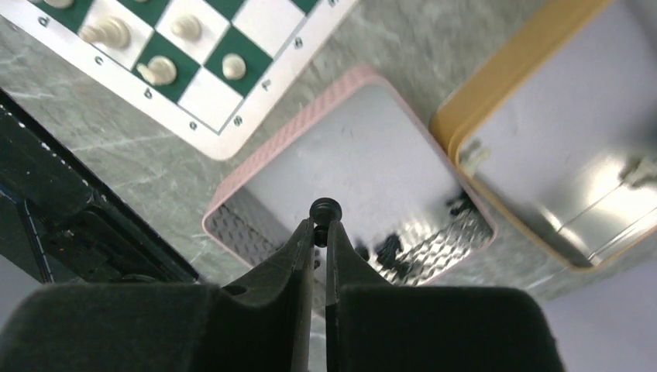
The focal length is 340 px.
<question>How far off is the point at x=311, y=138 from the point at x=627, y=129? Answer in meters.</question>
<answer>0.266 m</answer>
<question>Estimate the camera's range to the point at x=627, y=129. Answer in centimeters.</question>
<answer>28.0 cm</answer>
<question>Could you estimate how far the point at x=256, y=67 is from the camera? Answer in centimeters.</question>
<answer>24.2 cm</answer>
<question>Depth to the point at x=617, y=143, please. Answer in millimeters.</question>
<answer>285 mm</answer>
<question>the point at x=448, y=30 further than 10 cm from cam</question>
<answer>yes</answer>
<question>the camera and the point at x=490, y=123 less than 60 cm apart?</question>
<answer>yes</answer>
